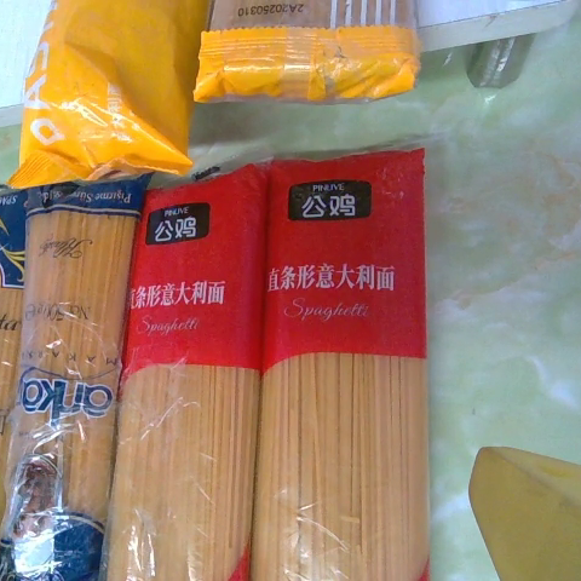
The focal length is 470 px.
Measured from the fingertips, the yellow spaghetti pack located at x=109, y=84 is 6 inches away.
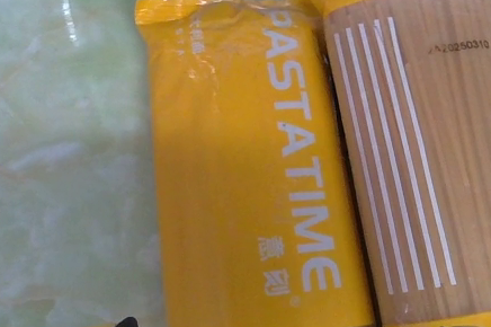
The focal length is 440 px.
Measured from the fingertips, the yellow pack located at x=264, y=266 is 3 inches away.
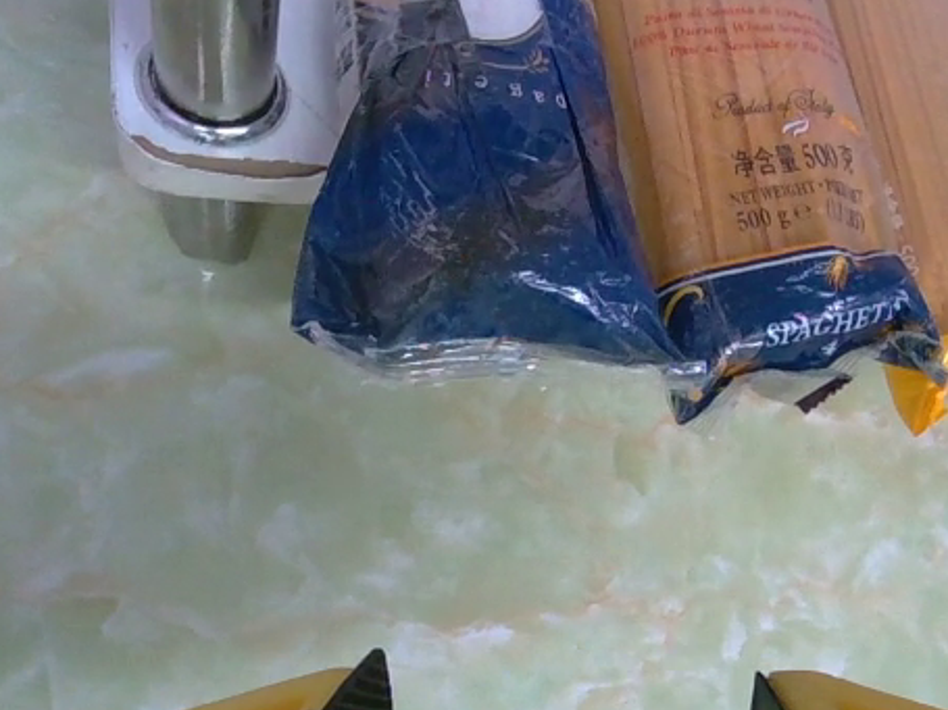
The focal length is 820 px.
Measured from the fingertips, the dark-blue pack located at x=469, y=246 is 3 inches away.
